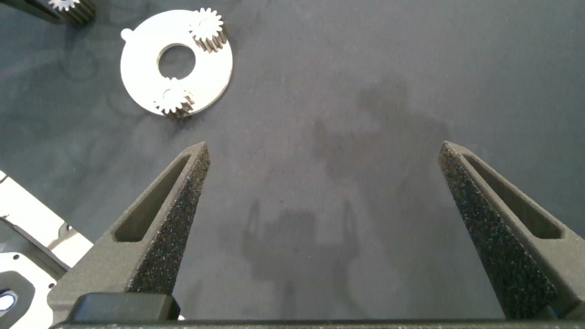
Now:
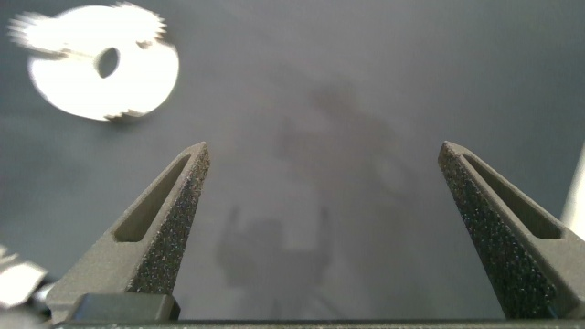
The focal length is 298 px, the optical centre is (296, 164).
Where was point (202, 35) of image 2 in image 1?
[260, 36]
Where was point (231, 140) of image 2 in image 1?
[279, 144]
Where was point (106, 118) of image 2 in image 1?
[163, 113]
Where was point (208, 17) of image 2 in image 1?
[267, 18]
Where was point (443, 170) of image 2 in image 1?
on the gripper
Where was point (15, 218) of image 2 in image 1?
[77, 201]
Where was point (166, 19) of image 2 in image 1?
[226, 18]
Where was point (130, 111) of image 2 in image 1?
[184, 107]
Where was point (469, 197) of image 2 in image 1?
on the gripper
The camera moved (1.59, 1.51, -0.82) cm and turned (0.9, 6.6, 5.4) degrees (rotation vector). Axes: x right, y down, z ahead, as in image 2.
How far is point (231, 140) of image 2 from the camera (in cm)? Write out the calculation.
Match in image 1: (279, 144)
Lens distortion: small
With the camera's turn undone = (279, 144) rotated by (-0.9, -6.6, -5.4) degrees = (243, 152)
Parallax in x = 243 - 231 = 12 px
Pixels from centre = 243 - 296 = -53 px
Depth = (focal length * move right - pixels from centre * move ahead) / parallax = (298 * 1.59 - (-53) * (-0.82)) / 12 = (473.82 - 43.46) / 12 = 430.36 / 12 = 35.9 cm
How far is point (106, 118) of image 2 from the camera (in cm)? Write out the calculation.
Match in image 1: (163, 113)
Lens distortion: small
With the camera's turn undone = (163, 113) rotated by (-0.9, -6.6, -5.4) degrees = (115, 130)
Parallax in y = 130 - 118 = 12 px
Pixels from centre = 130 - 164 = -34 px
Depth = (focal length * move down - pixels from centre * move ahead) / parallax = (298 * 1.51 - (-34) * (-0.82)) / 12 = (449.98 - 27.88) / 12 = 422.1 / 12 = 35.2 cm
